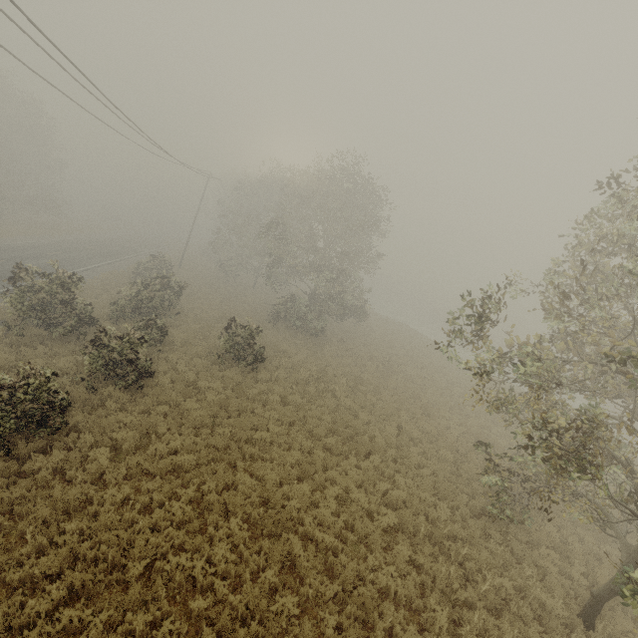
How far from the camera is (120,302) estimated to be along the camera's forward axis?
1878cm

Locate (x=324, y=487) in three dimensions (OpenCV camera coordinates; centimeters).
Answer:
(20, 602, 1136)

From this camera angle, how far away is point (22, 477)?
8.64m

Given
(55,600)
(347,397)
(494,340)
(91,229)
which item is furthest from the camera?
(494,340)

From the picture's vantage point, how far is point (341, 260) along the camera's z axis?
96.8 feet

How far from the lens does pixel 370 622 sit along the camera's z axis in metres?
7.61

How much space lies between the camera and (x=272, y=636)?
22.4 feet

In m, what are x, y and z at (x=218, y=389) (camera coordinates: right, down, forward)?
(-4.76, 3.34, 15.17)

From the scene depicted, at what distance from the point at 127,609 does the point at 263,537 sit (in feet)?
10.9

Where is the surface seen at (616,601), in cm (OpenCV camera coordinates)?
(880, 836, 944)

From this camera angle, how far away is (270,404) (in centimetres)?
1522

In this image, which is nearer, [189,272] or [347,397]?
[347,397]

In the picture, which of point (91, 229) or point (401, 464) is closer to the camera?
point (401, 464)

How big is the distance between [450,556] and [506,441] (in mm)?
11683

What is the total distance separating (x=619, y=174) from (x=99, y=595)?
1497 cm

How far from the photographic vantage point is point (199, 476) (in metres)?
10.1

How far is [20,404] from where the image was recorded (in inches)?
348

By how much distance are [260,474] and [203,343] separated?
1095 cm

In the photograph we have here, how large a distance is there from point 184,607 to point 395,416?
1230 cm

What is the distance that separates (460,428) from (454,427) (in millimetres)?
434

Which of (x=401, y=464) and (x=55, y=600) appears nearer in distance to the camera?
(x=55, y=600)

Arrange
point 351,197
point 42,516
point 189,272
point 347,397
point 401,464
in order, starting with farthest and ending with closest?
1. point 189,272
2. point 351,197
3. point 347,397
4. point 401,464
5. point 42,516
